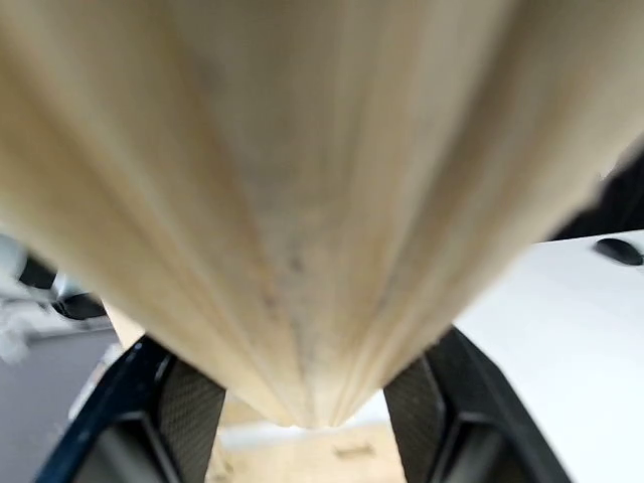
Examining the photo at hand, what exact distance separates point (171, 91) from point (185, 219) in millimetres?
24

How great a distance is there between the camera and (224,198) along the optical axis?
2.34 inches

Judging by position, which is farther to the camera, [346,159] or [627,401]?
[627,401]

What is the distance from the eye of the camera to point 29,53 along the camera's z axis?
0.060 metres

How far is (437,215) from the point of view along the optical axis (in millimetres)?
61

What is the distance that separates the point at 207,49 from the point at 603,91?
8.0 cm

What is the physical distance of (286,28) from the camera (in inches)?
2.01

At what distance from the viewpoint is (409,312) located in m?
0.066

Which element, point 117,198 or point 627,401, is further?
point 627,401

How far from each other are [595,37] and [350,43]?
4.9 cm

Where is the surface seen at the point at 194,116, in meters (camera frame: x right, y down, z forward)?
(-0.023, -0.027, 0.057)

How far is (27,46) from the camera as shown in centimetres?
6.0

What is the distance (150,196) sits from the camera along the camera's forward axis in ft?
0.200

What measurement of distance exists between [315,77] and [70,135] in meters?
0.051

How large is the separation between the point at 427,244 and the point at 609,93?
0.052 metres

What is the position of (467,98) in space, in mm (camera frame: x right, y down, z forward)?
(28, -29, 55)

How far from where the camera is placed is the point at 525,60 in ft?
0.184

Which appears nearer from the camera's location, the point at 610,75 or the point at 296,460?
the point at 610,75

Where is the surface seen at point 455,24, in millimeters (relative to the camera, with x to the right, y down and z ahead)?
(24, -39, 51)

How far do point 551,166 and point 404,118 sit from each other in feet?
0.127

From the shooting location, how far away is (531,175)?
0.066 metres
